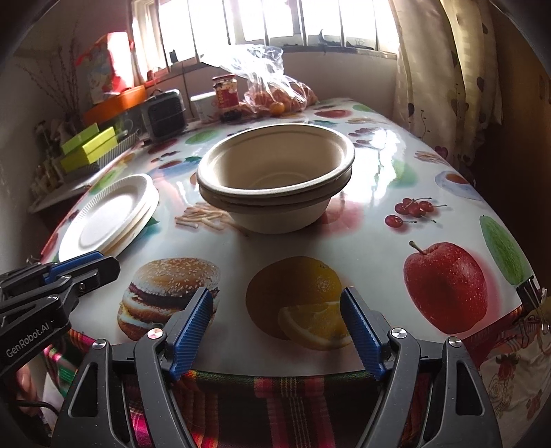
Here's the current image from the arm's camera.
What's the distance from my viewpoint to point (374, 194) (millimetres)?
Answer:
208 millimetres.
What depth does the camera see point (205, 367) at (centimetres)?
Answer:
Estimated at 10.8 centimetres.
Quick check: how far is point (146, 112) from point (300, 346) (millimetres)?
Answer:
Approximately 600 millimetres.
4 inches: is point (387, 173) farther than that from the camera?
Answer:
yes
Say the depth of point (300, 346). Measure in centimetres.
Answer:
Roughly 11.3 centimetres.
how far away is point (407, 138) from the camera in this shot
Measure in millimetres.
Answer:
Close to 311 millimetres.
